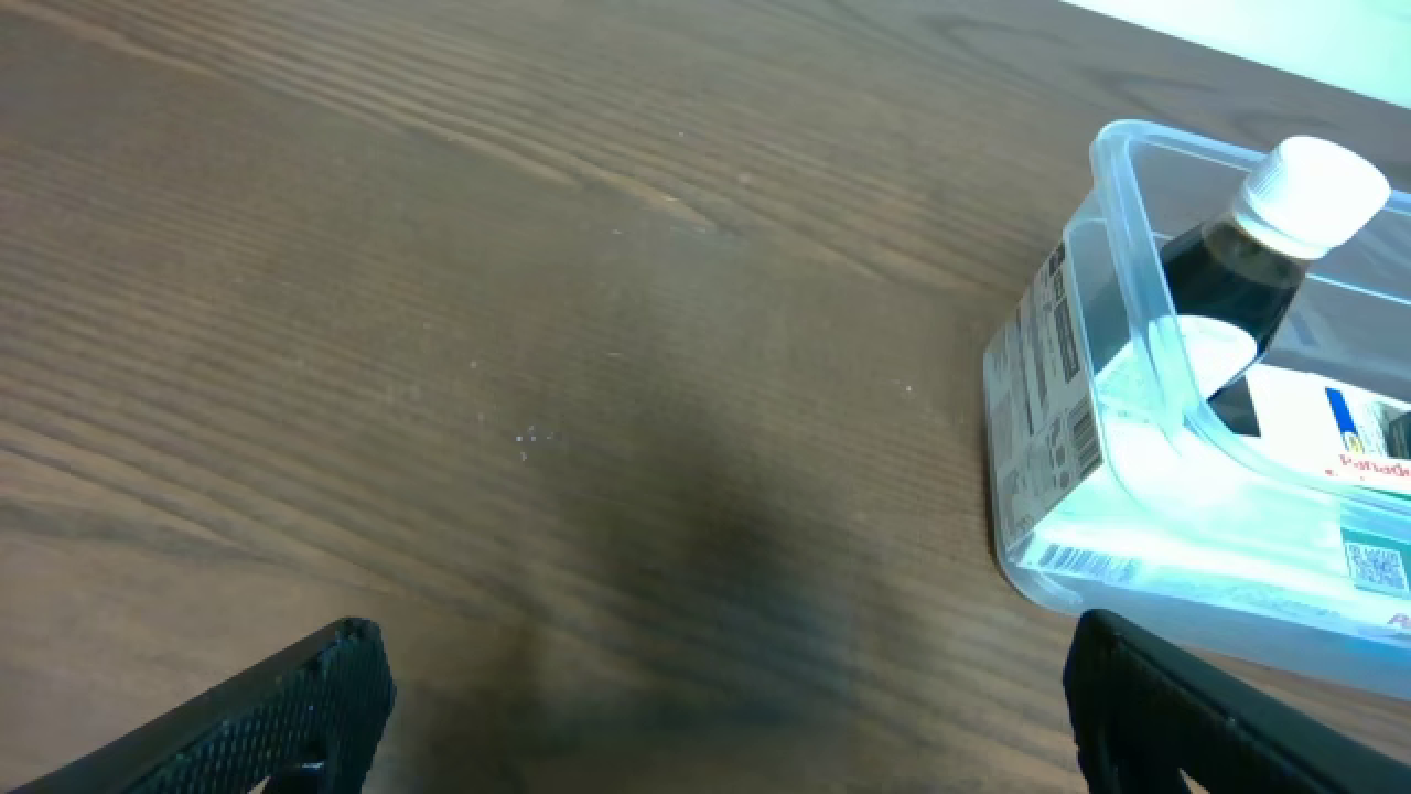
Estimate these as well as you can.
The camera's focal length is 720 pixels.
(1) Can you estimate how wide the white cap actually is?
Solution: ~3.0 cm
